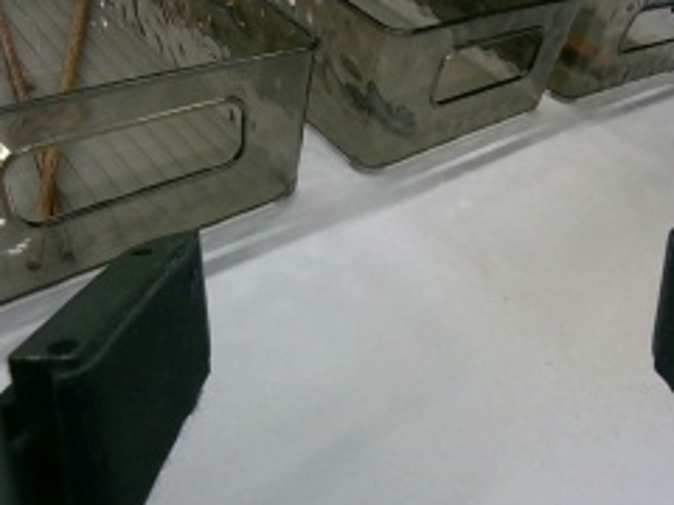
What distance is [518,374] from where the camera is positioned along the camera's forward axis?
228 millimetres

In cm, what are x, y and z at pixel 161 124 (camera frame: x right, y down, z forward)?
(-8.3, -6.2, 29.6)

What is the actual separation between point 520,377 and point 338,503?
0.085 metres

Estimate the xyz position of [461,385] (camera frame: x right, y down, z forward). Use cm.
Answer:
(4.6, 4.8, 22.1)

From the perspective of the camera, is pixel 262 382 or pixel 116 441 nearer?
pixel 116 441

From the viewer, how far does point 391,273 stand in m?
0.257

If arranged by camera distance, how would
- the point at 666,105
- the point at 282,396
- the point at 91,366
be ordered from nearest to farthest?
the point at 91,366 < the point at 282,396 < the point at 666,105

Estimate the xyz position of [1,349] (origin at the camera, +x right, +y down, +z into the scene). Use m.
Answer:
(-0.108, 0.031, 0.208)

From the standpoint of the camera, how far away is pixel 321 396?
0.211 metres

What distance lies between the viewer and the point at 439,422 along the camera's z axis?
209 millimetres

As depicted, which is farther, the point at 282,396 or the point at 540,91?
the point at 540,91

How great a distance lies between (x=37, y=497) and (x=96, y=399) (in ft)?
0.040

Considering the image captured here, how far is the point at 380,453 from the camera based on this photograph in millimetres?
198

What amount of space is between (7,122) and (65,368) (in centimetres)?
14.0

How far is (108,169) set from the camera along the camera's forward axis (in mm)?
273

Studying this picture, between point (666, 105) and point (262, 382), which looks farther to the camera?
point (666, 105)

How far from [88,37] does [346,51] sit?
0.554ft

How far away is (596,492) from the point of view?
197mm

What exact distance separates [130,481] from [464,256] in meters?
0.213

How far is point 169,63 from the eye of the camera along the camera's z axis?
0.344 meters

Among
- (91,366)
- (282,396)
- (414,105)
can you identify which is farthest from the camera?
(414,105)

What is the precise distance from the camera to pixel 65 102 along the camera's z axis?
0.184 m

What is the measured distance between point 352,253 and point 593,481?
0.126 meters
